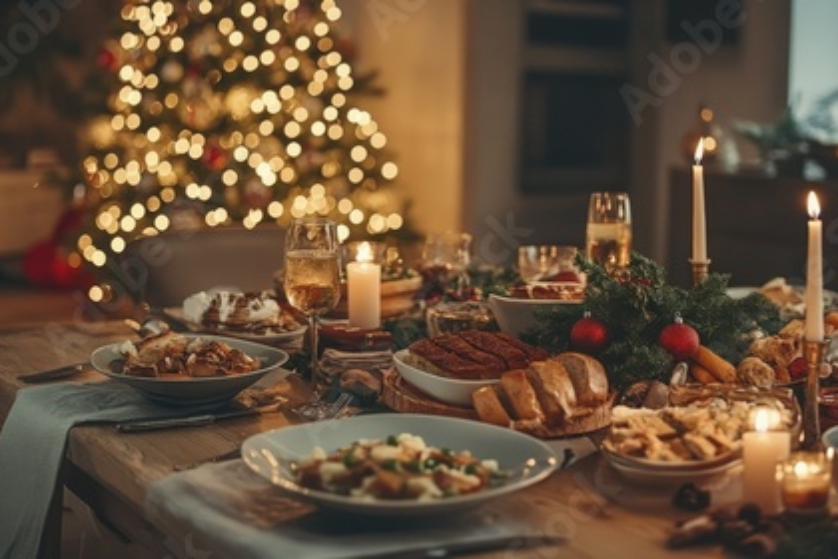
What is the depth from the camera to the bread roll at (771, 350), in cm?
185.4
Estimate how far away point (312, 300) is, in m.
1.92
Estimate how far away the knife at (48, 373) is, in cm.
199.8
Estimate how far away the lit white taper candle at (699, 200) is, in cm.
199.7
